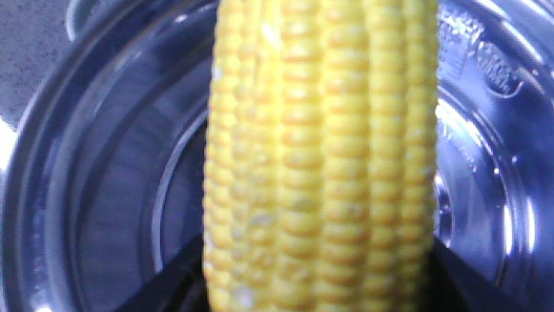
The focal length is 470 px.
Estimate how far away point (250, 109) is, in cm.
7.7
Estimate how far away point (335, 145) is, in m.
0.074
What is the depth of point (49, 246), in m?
0.171
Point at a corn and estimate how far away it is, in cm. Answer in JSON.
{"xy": [318, 203], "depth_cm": 7.3}
